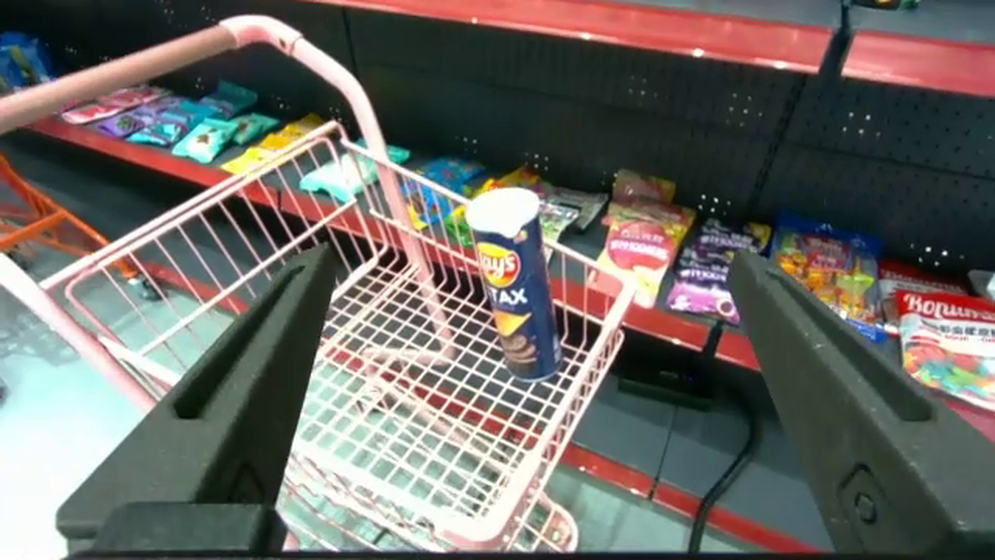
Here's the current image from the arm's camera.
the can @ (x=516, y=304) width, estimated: 58 mm
